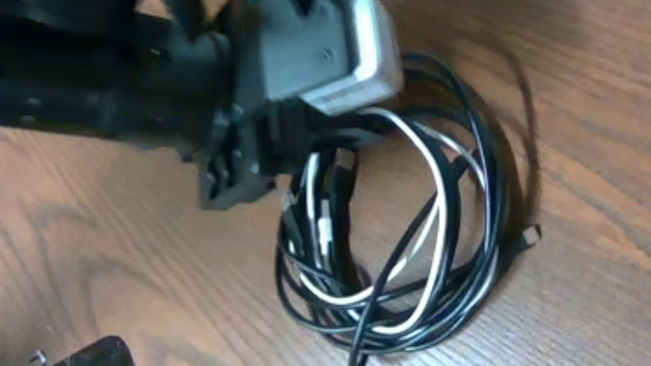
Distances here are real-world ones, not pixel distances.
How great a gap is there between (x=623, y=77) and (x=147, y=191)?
1.175 ft

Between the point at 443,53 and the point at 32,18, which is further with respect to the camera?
the point at 443,53

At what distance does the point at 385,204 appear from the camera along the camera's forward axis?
13.70 inches

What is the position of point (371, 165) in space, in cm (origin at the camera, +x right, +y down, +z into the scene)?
(3.1, -1.1, 35.9)

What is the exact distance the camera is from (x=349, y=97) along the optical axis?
0.251 metres

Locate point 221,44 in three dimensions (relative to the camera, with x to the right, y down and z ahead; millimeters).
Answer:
(-47, -65, 273)

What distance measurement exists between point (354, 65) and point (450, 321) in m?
0.151

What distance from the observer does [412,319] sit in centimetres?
30.5

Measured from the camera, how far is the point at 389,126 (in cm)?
34.9

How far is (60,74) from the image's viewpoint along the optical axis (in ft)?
0.771

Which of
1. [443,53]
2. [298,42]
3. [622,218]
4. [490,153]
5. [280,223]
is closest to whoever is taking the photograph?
[298,42]

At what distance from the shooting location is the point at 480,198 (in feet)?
1.029

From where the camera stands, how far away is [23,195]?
1.870 ft

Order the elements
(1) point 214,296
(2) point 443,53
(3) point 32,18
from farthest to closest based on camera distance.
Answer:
(1) point 214,296
(2) point 443,53
(3) point 32,18

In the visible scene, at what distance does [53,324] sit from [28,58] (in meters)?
0.337

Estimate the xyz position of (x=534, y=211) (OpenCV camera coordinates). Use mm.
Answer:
(113, 15, 295)

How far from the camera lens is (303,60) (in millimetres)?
243

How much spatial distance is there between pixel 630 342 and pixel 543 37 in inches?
6.78

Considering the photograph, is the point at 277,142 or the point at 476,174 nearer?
the point at 277,142

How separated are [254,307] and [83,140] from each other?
0.257 metres

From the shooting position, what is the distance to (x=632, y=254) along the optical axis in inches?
10.32

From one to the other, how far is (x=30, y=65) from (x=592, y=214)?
259 mm

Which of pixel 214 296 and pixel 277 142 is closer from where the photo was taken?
pixel 277 142
